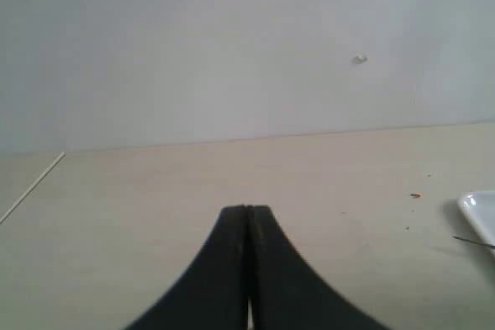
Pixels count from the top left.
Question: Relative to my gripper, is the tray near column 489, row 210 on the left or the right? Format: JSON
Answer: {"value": "right"}

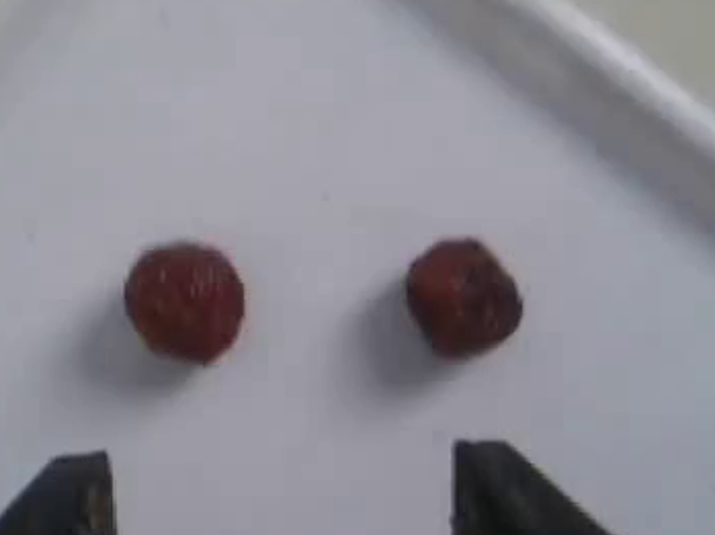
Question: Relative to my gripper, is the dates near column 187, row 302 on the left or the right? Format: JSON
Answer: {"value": "left"}

